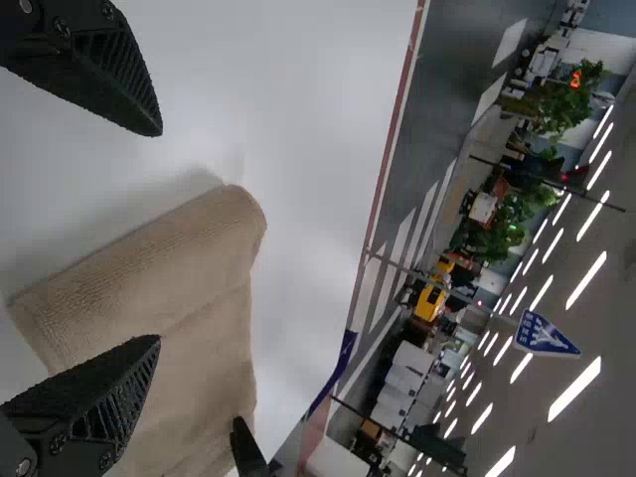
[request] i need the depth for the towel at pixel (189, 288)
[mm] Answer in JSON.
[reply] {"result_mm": 308}
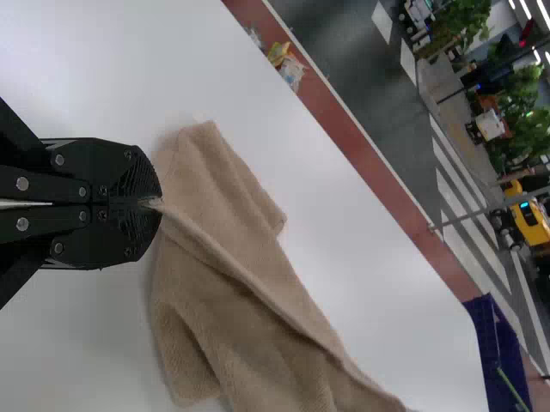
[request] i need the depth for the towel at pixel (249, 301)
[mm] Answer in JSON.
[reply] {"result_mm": 293}
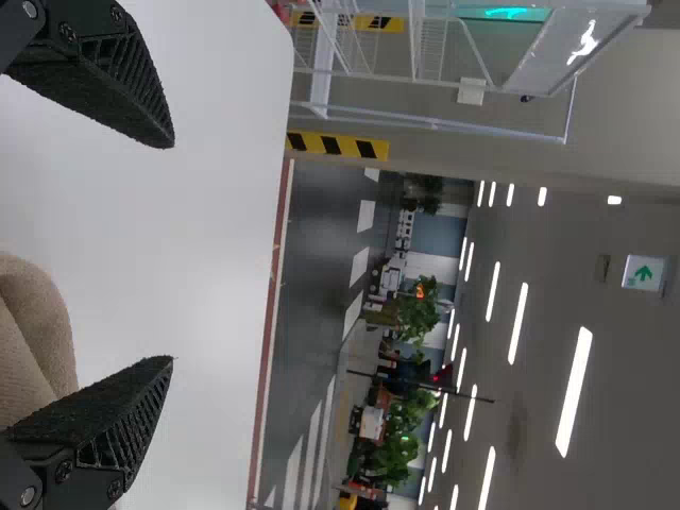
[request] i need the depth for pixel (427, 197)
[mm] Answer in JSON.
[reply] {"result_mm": 11249}
